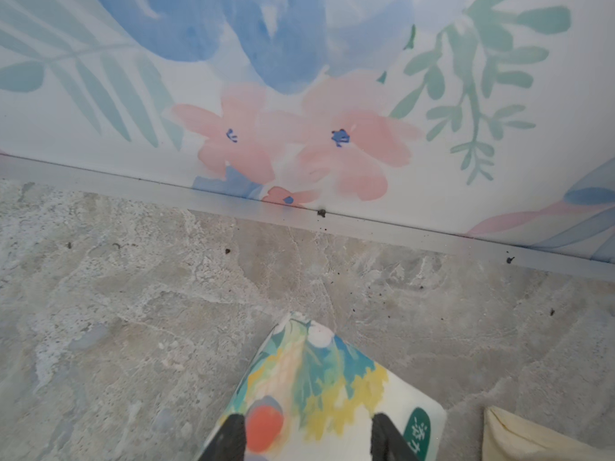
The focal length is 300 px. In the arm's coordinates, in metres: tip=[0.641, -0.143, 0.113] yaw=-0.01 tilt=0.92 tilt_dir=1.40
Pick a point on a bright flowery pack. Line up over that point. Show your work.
Bright flowery pack: pixel (318, 376)
Going straight down, the gripper lands at: (295, 421)
Error right in the image ≈ 0.010 m
Error up in the image ≈ 0.016 m
Image right, in the arm's axes = (cos(yaw), sin(yaw)) = (cos(-0.01), sin(-0.01)) = (1.000, -0.010)
Image up, in the arm's axes = (-sin(yaw), cos(yaw)) = (0.010, 1.000)
Move = error right * image right + error up * image up = 0.010 * (1.000, -0.010) + 0.016 * (0.010, 1.000) = (0.010, 0.016) m
New position = tip + move = (0.641, -0.143) + (0.010, 0.016) = (0.651, -0.127) m
Distance to move = sqrt(0.010^2 + 0.016^2) = 0.019 m
Lined up before moving (within 0.02 m)? 0.019 < 0.02, so yes
